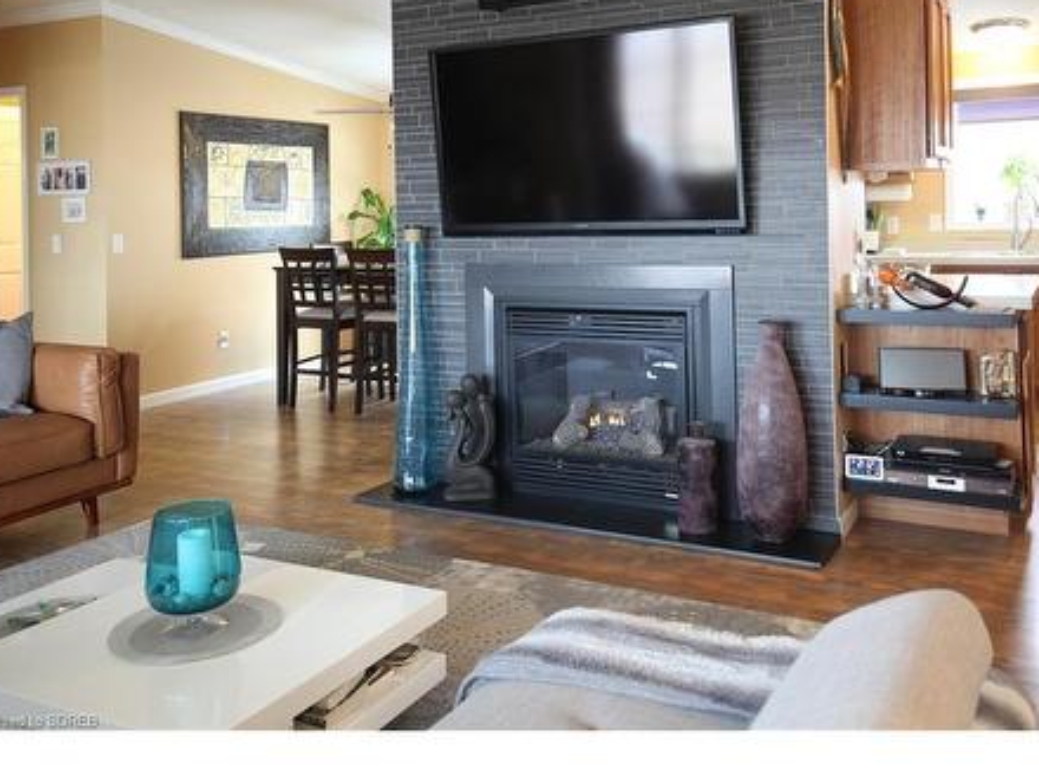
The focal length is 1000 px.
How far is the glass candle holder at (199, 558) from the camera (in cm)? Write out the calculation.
Endpoints: (194, 499), (194, 615)
Physical span ≈ 22.1 cm
Span in pixels = 615 - 499 = 116 px
Distance from the camera = focal length × physical span / span in pixels = 1000 × 22.1 / 116 = 190.5 cm
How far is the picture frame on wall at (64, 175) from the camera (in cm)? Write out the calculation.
Endpoints: (37, 177), (92, 177)
Physical span ≈ 34.9 cm
Span in pixels = 92 - 37 = 55 px
Distance from the camera = focal length × physical span / span in pixels = 1000 × 34.9 / 55 = 634.5 cm
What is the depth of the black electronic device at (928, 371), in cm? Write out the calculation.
Endpoints: (878, 372), (968, 372)
Physical span ≈ 33.2 cm
Span in pixels = 968 - 878 = 90 px
Distance from the camera = focal length × physical span / span in pixels = 1000 × 33.2 / 90 = 368.9 cm
